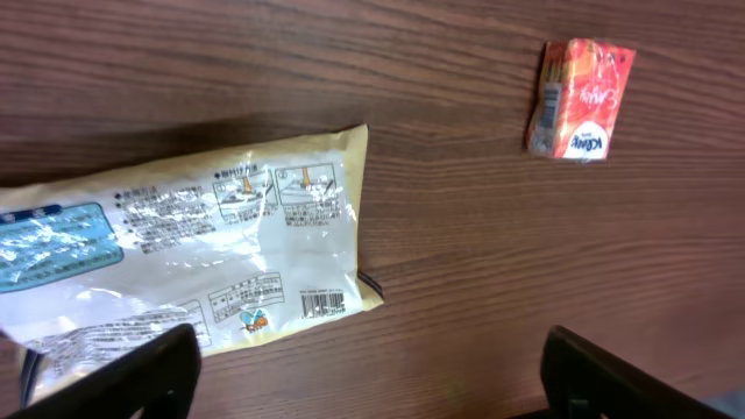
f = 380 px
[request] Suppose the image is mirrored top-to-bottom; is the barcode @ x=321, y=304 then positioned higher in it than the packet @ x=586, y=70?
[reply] yes
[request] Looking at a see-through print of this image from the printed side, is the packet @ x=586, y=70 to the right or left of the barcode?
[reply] right
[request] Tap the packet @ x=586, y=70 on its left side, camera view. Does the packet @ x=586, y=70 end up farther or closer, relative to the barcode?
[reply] farther
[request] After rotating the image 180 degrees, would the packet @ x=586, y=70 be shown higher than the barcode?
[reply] no
